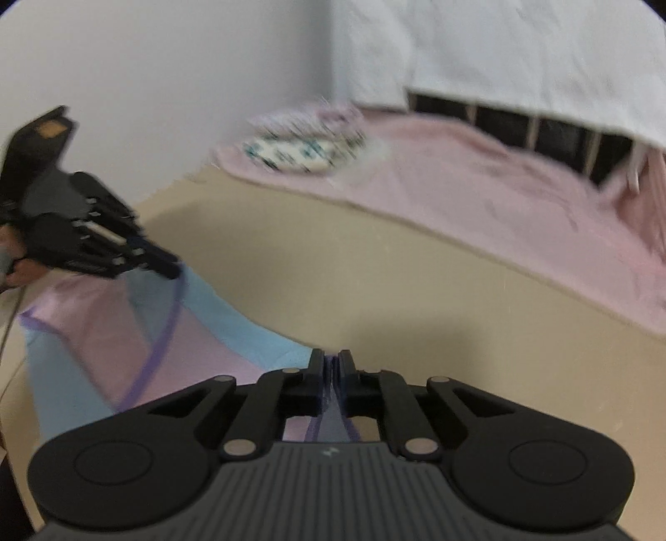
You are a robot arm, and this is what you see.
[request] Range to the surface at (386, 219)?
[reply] 0.352 m.
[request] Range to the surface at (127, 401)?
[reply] 0.164 m.
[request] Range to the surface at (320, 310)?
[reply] 0.245 m.
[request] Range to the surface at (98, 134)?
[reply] 0.346 m.
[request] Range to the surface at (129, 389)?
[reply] 0.172 m.
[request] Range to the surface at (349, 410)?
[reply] 0.093 m.
